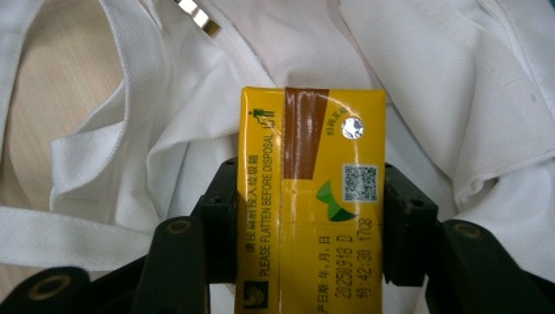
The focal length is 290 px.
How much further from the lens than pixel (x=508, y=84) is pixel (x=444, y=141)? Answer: About 1.0 inches
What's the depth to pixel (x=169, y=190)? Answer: About 6.7 inches
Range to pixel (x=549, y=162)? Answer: About 5.5 inches
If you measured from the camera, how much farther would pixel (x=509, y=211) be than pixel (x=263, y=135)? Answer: About 2.8 inches
